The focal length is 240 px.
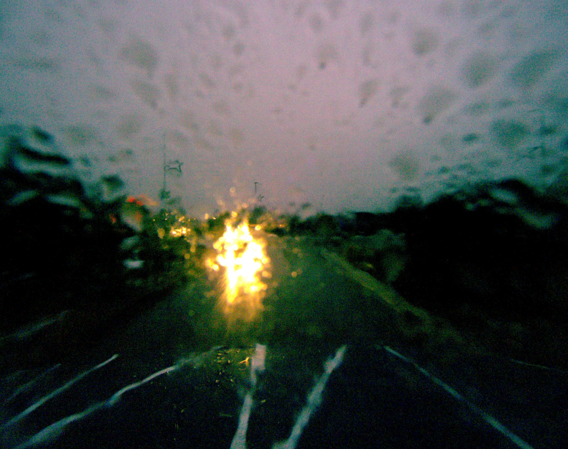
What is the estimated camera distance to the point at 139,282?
4968 millimetres

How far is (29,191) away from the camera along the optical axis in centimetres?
1272

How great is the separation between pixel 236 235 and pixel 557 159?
15303 millimetres

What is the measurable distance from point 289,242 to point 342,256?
1179cm

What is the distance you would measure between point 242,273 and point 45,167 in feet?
46.3

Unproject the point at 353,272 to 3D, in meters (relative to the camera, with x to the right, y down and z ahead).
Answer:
(1.99, 1.40, 7.37)

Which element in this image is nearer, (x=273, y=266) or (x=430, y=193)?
(x=430, y=193)

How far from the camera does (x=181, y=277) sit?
6.79 metres

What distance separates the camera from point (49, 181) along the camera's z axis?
1186cm

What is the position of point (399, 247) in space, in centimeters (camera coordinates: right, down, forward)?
(210, 43, 473)

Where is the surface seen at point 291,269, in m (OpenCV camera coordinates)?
(0.22, 1.55, 8.53)

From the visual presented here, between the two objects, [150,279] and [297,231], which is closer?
[150,279]

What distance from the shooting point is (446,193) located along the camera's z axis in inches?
174

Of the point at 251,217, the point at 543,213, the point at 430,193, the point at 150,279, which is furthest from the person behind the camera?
the point at 251,217

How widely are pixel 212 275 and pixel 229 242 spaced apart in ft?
28.9

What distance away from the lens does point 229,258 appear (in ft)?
53.6

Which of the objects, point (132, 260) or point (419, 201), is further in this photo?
point (132, 260)

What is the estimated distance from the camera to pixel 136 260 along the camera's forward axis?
10.8 metres

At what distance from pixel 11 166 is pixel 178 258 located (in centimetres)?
982

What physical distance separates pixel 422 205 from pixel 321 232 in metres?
18.2

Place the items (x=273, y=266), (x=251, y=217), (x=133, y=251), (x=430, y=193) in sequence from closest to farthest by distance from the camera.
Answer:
(x=430, y=193), (x=273, y=266), (x=133, y=251), (x=251, y=217)

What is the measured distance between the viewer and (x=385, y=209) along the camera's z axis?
129 feet

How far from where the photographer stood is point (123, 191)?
1252cm
